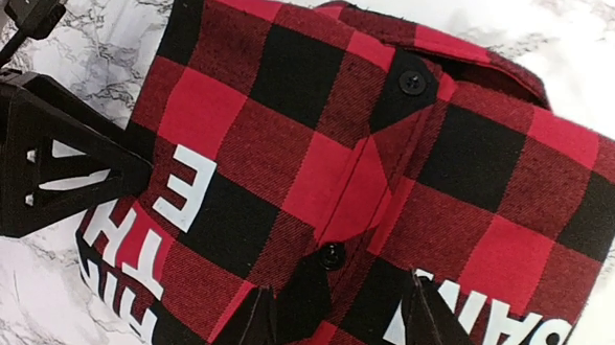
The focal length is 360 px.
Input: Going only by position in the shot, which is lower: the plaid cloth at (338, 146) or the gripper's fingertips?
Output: the gripper's fingertips
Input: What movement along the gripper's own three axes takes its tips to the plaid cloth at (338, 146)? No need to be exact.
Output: right by 5 millimeters, up by 9 millimeters, forward by 74 millimeters
